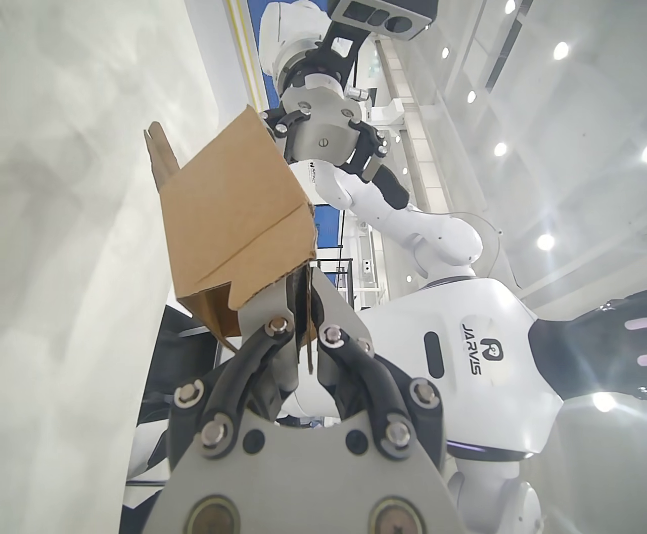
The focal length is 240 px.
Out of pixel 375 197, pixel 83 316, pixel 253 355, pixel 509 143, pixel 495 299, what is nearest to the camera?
pixel 253 355

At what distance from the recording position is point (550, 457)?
2959mm

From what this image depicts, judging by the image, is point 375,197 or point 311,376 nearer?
point 311,376

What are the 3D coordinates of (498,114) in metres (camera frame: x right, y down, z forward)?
(3.153, -2.620, 3.797)

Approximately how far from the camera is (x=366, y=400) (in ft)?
0.22

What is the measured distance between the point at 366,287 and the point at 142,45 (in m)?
5.24

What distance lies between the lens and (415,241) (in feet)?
1.78

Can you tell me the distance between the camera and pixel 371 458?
0.174ft

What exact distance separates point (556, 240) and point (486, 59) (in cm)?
321.6

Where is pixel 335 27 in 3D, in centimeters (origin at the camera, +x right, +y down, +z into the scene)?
(2.2, -20.1, 18.7)

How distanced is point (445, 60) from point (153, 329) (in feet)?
22.11

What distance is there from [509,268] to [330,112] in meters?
4.95

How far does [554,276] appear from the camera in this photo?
328.9cm

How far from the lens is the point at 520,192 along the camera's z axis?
364.8 cm

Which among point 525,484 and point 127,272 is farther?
point 525,484

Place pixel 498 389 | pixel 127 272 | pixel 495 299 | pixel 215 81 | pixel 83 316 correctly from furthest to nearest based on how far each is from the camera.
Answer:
pixel 215 81, pixel 495 299, pixel 498 389, pixel 127 272, pixel 83 316

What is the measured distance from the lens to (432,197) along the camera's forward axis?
496.1 cm

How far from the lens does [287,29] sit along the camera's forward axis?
0.762 feet

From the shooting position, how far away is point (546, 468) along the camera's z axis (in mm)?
2981

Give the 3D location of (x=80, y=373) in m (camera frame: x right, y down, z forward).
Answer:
(-0.215, 0.095, 0.212)

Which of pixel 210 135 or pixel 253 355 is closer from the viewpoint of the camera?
pixel 253 355

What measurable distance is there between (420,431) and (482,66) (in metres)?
5.98

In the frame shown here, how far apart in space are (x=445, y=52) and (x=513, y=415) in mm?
6715
